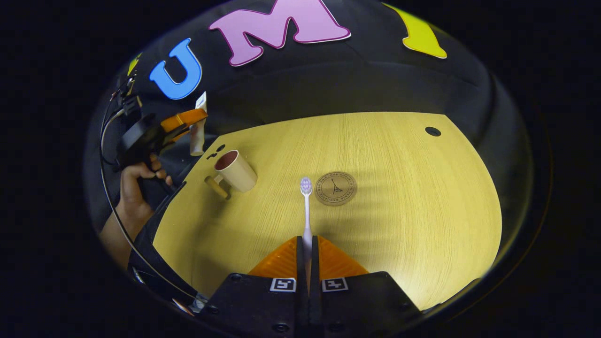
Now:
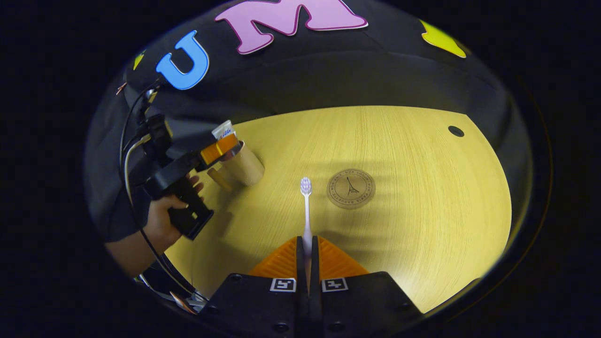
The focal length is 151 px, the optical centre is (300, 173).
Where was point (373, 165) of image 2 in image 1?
[355, 167]
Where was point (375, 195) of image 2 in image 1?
[357, 194]
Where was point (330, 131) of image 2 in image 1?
[315, 138]
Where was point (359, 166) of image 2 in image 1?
[342, 169]
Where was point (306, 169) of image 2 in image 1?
[295, 174]
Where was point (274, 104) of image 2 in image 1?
[263, 114]
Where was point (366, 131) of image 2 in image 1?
[348, 137]
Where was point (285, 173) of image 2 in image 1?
[276, 178]
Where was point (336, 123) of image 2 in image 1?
[321, 131]
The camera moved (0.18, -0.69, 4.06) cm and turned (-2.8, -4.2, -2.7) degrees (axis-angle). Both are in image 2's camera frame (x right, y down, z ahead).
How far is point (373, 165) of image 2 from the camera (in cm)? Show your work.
In image 1: (355, 167)
Lens distortion: too large to triangulate
Estimated depth ≈ 30.0 cm
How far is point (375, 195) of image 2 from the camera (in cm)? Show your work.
In image 1: (357, 194)
Lens distortion: too large to triangulate
Estimated depth ≈ 25.3 cm
